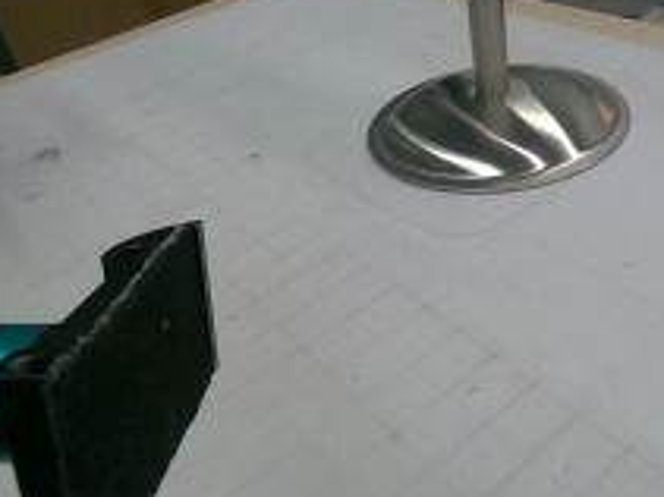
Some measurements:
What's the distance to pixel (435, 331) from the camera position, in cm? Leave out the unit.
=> 26.3
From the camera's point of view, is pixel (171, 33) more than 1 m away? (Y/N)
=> N
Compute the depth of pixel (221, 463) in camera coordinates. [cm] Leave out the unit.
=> 23.7
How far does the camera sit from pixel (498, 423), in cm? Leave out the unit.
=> 22.3
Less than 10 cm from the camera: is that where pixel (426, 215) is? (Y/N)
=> N
